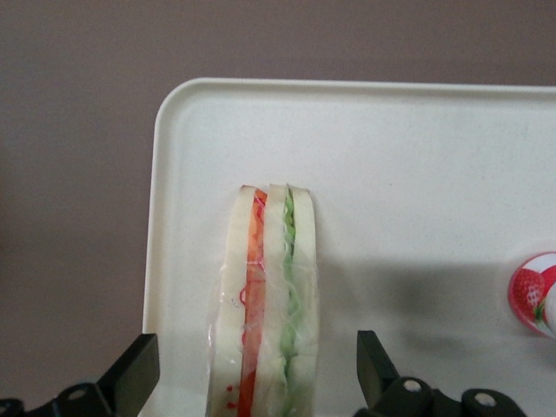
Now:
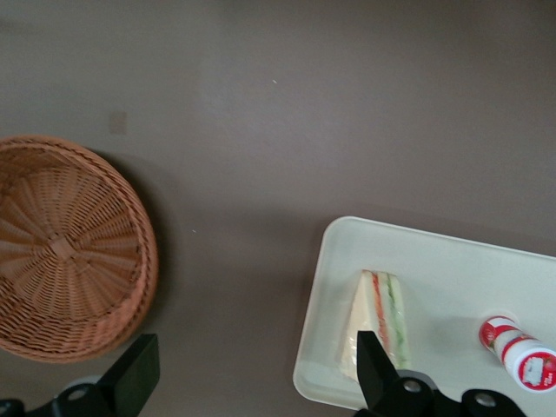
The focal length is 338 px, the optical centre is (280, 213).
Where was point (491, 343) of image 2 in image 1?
[538, 310]
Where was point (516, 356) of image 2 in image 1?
out of view
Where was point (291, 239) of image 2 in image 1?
[112, 149]
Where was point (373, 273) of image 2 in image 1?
[259, 189]
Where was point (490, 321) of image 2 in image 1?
[529, 263]
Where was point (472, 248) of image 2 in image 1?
[457, 109]
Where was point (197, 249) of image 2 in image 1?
out of view
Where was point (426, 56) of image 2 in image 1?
out of view
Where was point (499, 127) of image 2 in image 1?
out of view
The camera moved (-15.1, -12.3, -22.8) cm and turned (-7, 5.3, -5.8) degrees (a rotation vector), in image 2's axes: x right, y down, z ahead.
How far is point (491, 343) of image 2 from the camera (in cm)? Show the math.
In image 1: (538, 310)
Lens distortion: small
Corrected for the turn = (538, 310) rotated by (7, -5.3, 5.8) degrees = (477, 284)
Parallax in y = 284 − 343 = -59 px
Pixels from centre = 284 − 213 = 71 px
Depth = (focal length × move down − pixels from centre × move ahead) ÷ parallax = (338 × (-12.3) − 71 × (-22.8)) ÷ (-59) = (-4157.4 − (-1618.8)) ÷ (-59) = -2538.6 ÷ (-59) = 43.0 cm
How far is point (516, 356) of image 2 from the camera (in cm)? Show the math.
In image 1: out of view, so can't triangulate
Estimated depth ≈ 36.8 cm
